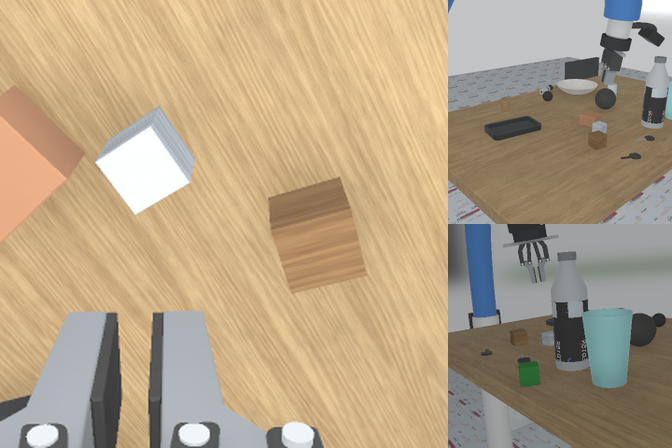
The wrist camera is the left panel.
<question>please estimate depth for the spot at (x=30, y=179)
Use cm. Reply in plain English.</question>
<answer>From the viewpoint of this photo, the spot at (x=30, y=179) is 22.6 cm away.</answer>
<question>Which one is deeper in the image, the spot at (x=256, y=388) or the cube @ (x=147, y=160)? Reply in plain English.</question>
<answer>As for the cube @ (x=147, y=160) and the spot at (x=256, y=388), the farther away is the spot at (x=256, y=388).</answer>
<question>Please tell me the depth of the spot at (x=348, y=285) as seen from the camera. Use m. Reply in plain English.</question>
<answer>The range from the camera to the spot at (x=348, y=285) is 0.280 m.</answer>
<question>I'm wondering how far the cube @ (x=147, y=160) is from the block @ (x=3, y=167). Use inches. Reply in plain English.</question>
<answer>The straight-line distance between the block @ (x=3, y=167) and the cube @ (x=147, y=160) is 2.2 in.</answer>
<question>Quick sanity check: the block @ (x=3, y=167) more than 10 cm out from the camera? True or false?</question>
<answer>true</answer>
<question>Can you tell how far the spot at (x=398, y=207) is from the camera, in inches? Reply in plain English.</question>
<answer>Along the camera's viewing axis, the spot at (x=398, y=207) is 10.3 in out.</answer>
